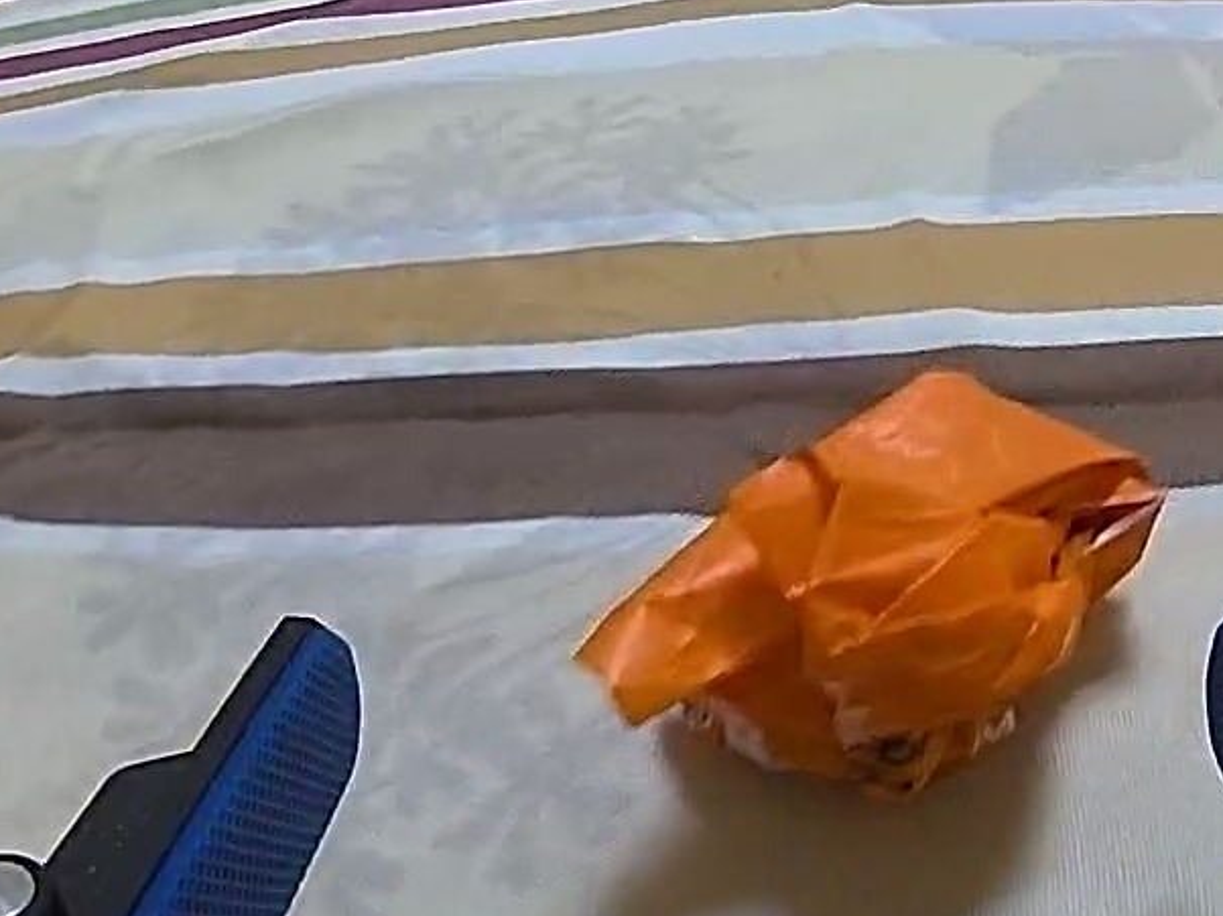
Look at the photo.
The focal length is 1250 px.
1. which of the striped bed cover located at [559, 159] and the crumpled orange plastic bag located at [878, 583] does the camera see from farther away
striped bed cover
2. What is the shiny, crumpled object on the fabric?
A plastic bag
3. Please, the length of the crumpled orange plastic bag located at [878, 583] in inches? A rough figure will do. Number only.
2
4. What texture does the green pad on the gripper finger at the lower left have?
The pad is blue, not green.
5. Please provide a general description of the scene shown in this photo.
A crumpled orange plastic bag rests on a striped fabric with pale, tan, brown and purple bands. A black and blue gripper finger reaches in from the lower left, and a small part of another finger is visible at the right edge.
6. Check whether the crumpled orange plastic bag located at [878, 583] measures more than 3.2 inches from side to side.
no
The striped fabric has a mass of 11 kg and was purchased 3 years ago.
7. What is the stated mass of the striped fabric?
The stated mass of the striped fabric is 11 kg.
